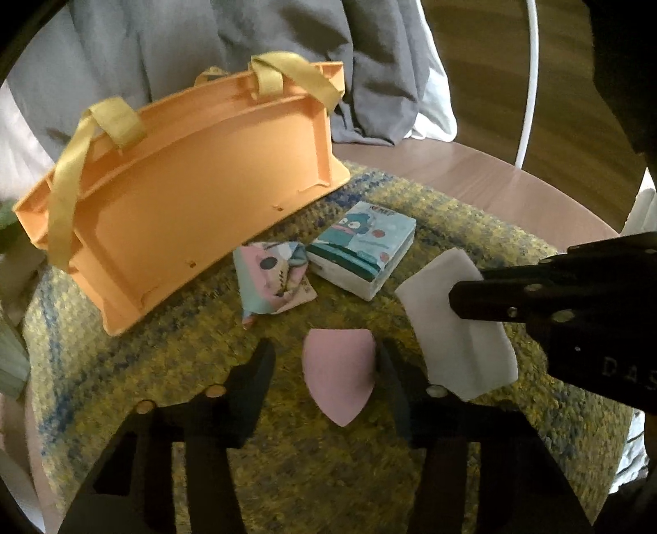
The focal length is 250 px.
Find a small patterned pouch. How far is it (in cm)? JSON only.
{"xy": [273, 279], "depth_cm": 14.8}
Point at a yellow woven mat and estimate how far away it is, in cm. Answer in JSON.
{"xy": [288, 473], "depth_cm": 9.8}
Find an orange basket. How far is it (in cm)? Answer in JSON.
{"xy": [185, 197], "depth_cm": 15.8}
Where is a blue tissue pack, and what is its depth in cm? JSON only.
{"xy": [364, 247], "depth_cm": 16.1}
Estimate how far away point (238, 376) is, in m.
0.081
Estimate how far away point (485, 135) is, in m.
0.352
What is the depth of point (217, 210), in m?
0.186
